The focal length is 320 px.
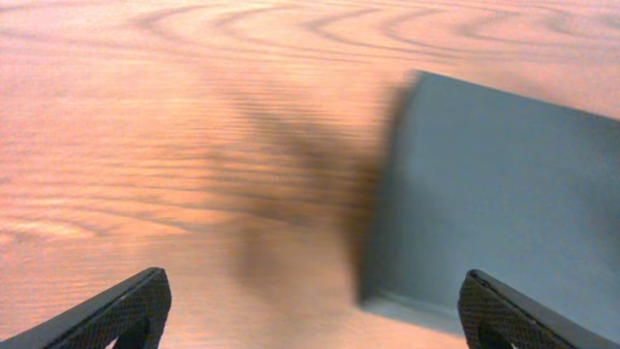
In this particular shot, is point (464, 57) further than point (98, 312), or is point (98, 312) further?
point (464, 57)

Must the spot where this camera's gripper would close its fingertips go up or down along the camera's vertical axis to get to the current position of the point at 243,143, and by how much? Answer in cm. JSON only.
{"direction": "up", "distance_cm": 6.3}

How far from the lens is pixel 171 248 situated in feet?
0.836

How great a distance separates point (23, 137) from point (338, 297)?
1.032ft

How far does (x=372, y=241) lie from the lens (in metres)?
0.274

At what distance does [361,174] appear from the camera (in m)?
0.301

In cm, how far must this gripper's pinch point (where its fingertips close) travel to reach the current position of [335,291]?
17.0

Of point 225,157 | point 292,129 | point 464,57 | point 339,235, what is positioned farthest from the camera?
point 464,57

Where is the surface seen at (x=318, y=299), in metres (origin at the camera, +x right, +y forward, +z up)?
(0.005, 0.249, -0.098)

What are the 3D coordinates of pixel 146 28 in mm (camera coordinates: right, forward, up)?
(-189, 355, 167)

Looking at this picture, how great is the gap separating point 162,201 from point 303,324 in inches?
6.15

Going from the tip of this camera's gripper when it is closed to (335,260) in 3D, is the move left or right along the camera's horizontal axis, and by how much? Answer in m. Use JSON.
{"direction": "right", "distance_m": 0.020}

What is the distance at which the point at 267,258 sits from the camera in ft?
0.849

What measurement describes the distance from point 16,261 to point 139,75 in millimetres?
196

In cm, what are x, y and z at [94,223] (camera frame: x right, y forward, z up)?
(-18.0, 25.7, -4.0)

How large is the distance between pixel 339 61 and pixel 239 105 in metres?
0.128

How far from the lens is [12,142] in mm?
280

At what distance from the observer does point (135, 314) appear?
8.3 centimetres

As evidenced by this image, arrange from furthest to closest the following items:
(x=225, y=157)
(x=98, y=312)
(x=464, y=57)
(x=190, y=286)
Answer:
1. (x=464, y=57)
2. (x=225, y=157)
3. (x=190, y=286)
4. (x=98, y=312)

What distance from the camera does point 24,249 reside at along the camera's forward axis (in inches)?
9.56

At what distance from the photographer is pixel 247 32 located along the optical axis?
14.48 inches

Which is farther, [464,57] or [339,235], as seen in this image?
[464,57]

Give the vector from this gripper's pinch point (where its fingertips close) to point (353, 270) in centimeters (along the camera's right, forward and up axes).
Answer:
(3.5, 16.6, -4.6)

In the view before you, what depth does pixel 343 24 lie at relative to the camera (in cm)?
39.0

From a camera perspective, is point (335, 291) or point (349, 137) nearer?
point (335, 291)

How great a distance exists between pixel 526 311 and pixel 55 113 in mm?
381

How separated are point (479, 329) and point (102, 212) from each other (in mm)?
283
